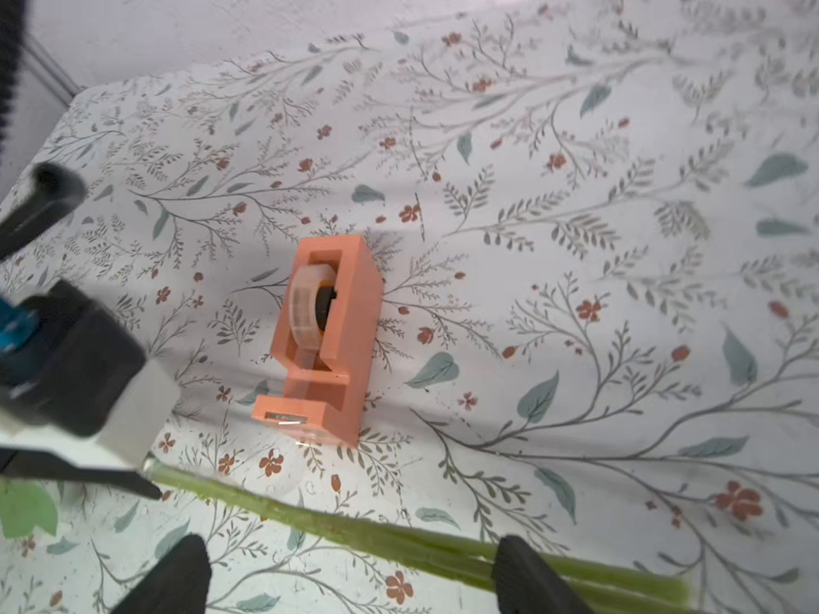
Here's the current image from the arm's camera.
remaining stroke from the jaw tips to the orange dispenser: 0.100 m
the orange dispenser left-right relation to gripper: left
